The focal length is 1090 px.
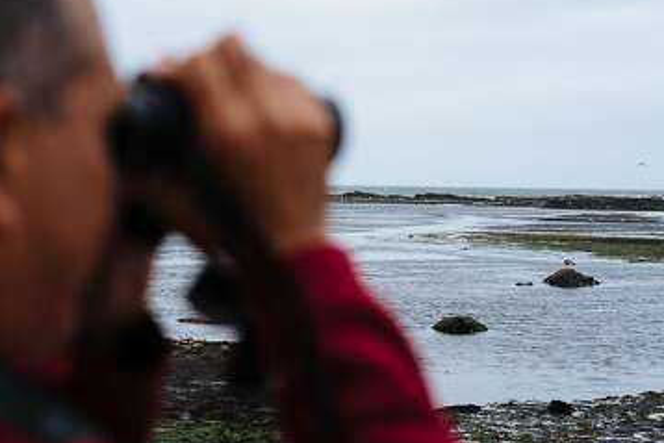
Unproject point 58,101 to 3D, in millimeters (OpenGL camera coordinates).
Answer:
(-302, 133, -1203)

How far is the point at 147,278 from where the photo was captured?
160 centimetres

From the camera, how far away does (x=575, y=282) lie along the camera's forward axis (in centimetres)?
3533

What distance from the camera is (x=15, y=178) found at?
117 centimetres

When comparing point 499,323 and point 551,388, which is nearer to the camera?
point 551,388

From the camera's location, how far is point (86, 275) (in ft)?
4.26

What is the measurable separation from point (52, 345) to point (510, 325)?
79.8ft

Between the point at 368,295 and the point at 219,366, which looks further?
the point at 219,366

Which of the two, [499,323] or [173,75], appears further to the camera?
[499,323]

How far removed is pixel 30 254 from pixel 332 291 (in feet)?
1.17

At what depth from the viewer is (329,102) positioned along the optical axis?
1.41m

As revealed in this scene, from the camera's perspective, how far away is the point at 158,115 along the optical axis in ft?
4.10

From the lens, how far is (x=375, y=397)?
1287 millimetres

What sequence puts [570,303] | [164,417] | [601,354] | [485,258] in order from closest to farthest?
[164,417]
[601,354]
[570,303]
[485,258]

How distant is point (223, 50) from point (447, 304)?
93.2 ft

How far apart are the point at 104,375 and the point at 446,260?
1796 inches

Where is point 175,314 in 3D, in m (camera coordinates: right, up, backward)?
(-3.88, -2.29, -26.87)

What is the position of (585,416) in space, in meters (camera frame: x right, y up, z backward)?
(3.50, -2.70, -15.18)

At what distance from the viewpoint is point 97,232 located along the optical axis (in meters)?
1.27

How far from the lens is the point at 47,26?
3.94 feet

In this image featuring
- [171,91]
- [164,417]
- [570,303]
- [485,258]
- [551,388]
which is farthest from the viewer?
[485,258]

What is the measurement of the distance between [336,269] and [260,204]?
126mm

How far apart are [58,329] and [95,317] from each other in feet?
0.78
